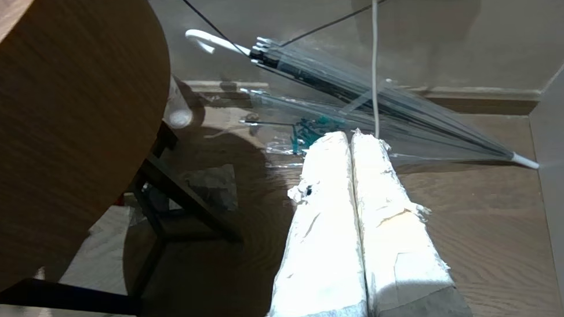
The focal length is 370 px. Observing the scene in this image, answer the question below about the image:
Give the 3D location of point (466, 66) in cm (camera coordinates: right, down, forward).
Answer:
(35.0, -17.6, 68.5)

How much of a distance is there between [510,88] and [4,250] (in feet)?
2.70

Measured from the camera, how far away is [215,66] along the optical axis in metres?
0.77

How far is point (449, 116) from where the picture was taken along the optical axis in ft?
2.31

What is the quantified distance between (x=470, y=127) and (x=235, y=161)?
48.6 centimetres

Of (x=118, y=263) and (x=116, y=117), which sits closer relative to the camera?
(x=116, y=117)

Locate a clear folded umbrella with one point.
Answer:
(411, 113)

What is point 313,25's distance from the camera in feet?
2.10

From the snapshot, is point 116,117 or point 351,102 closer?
point 116,117

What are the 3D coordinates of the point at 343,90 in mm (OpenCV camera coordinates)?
(110, -122, 667)

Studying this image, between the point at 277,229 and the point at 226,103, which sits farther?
the point at 226,103

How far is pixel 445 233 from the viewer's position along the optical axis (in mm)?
701

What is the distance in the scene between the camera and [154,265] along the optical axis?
739mm

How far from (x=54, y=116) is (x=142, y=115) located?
89 millimetres

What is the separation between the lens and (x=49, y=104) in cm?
24.9

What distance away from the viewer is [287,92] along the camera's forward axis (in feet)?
2.40

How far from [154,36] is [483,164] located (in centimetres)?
66.6

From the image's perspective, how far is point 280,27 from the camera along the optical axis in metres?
0.65
